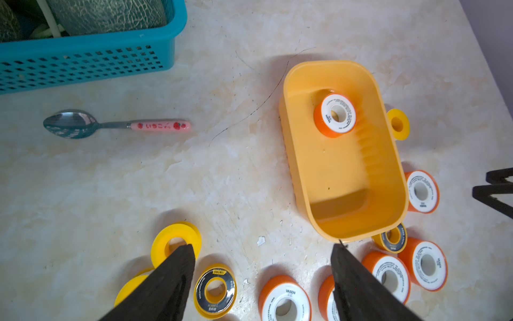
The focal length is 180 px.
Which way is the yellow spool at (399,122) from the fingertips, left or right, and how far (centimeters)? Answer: right 26.7 centimeters
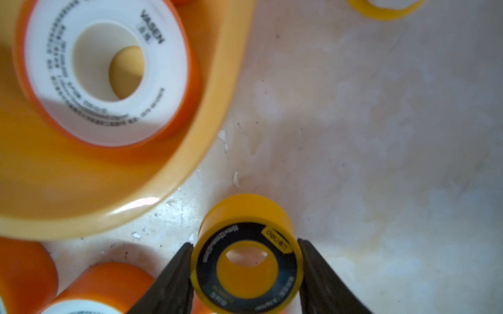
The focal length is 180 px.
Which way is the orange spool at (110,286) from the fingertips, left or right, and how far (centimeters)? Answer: left 8.1 centimeters
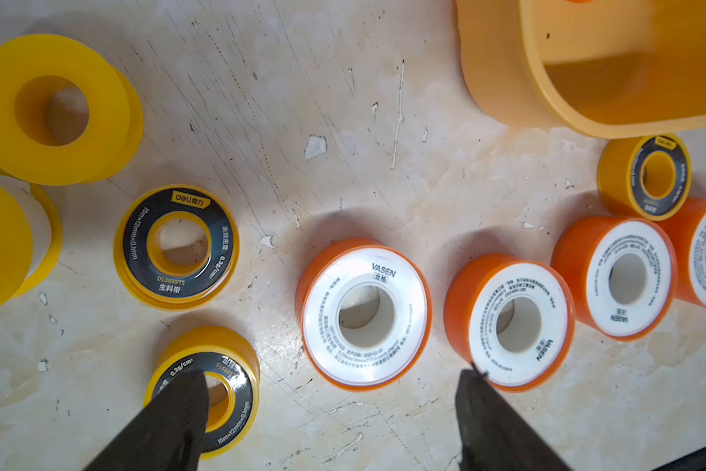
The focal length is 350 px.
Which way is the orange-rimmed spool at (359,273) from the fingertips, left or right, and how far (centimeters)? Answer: right 1.9 centimeters
